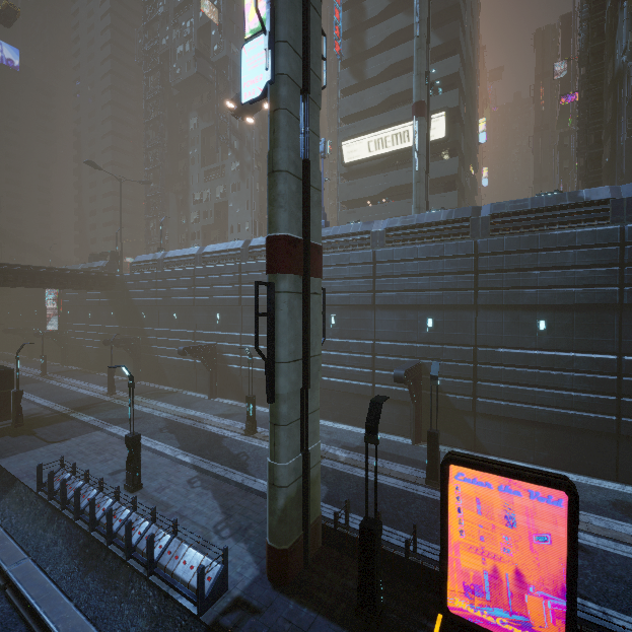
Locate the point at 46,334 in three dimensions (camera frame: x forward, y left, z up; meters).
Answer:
(42.76, 35.78, -2.41)

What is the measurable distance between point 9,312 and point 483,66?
98.6 metres

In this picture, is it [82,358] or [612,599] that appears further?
[82,358]

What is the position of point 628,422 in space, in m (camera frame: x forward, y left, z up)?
(14.94, -14.24, -4.85)

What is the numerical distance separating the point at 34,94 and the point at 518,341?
114 meters

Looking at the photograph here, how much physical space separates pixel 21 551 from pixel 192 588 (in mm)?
7156

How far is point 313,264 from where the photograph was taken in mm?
10351

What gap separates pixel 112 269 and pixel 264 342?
28.0 metres

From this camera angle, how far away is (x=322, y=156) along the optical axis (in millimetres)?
24725

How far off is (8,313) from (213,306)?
53.7 meters

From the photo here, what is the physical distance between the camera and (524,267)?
1686 cm

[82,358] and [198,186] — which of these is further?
[198,186]

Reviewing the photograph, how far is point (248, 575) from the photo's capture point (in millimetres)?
9906

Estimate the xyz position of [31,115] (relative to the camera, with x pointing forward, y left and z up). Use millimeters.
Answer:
(78021, 68970, 48790)

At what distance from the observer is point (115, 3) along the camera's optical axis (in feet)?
212

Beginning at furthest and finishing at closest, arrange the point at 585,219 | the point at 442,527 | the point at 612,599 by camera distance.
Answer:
the point at 585,219, the point at 612,599, the point at 442,527

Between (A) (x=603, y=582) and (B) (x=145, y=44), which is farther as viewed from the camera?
(B) (x=145, y=44)

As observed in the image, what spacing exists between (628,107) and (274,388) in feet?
103

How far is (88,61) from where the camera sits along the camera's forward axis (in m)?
69.0

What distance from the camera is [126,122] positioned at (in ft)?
220

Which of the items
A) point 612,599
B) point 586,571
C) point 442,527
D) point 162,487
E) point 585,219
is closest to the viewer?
point 442,527

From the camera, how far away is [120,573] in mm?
10336

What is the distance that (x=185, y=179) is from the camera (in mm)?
53808
